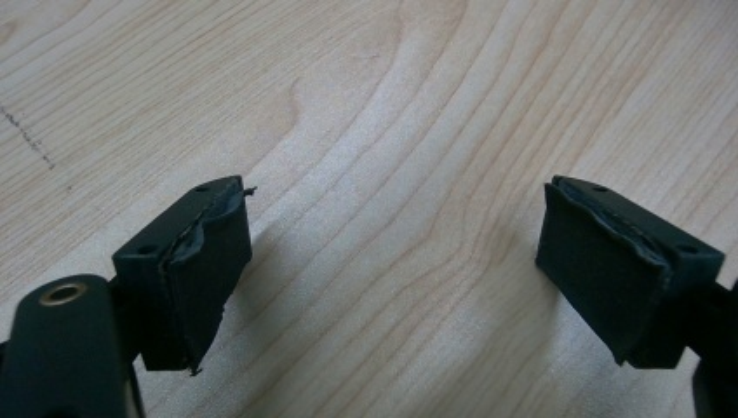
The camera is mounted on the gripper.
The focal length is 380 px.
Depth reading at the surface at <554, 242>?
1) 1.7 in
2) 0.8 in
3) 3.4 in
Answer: 3
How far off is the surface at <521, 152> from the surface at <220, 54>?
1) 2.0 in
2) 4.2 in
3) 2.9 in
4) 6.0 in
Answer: 2
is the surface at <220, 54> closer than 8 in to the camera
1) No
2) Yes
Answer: 2
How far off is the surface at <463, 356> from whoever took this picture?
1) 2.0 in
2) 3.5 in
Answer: 2
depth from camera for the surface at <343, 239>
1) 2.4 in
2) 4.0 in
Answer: 2
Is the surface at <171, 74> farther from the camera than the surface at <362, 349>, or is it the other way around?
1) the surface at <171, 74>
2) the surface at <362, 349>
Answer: 1
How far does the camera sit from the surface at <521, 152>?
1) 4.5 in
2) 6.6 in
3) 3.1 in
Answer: 1
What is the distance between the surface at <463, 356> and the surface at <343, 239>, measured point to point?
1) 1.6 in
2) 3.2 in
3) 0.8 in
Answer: 1
